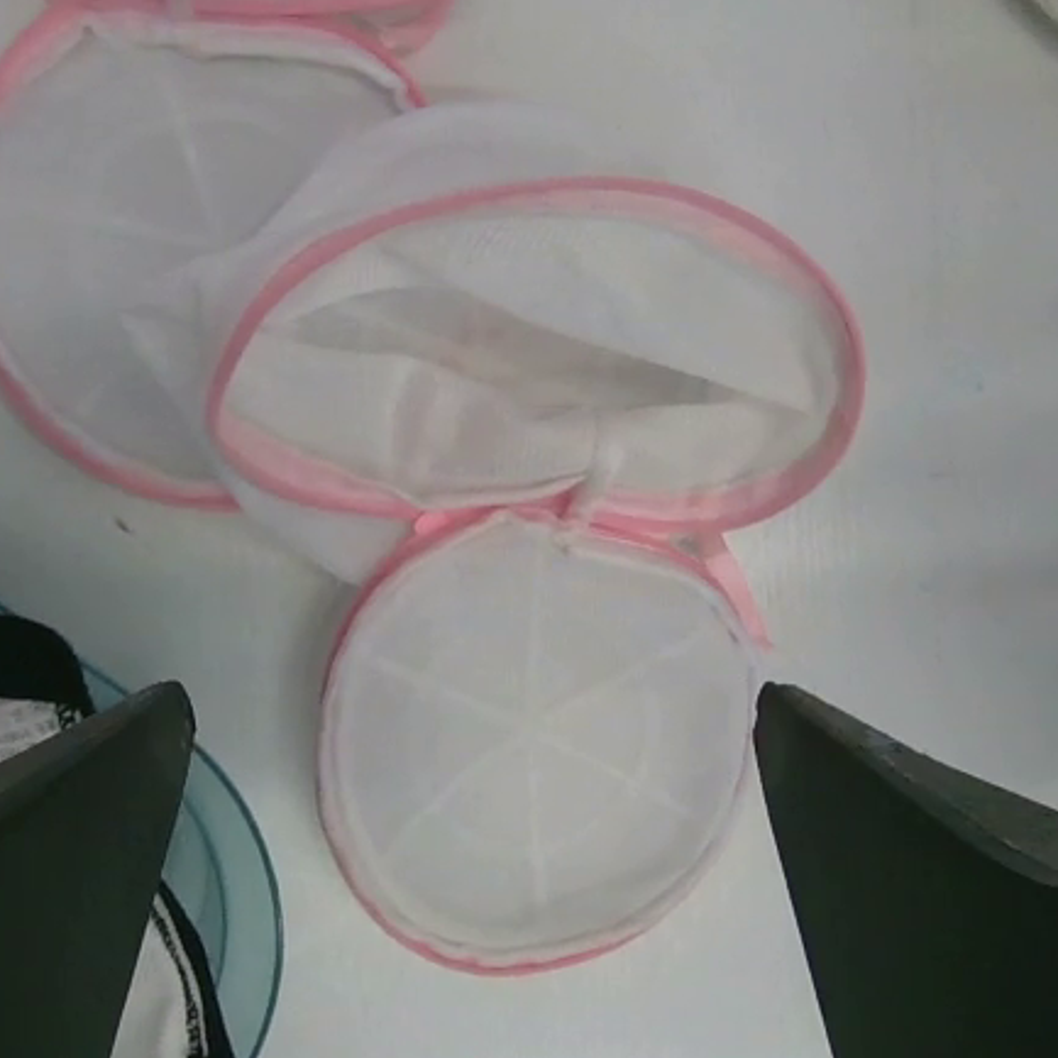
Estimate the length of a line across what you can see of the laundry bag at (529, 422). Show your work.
Actual size ≈ 26.5 cm
Edges: (409, 112), (703, 868)
Apparent size = √((703 - 409)² + (868 - 112)²) = 811 px
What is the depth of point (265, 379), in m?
0.250
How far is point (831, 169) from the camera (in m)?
0.347
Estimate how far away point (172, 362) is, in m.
0.220
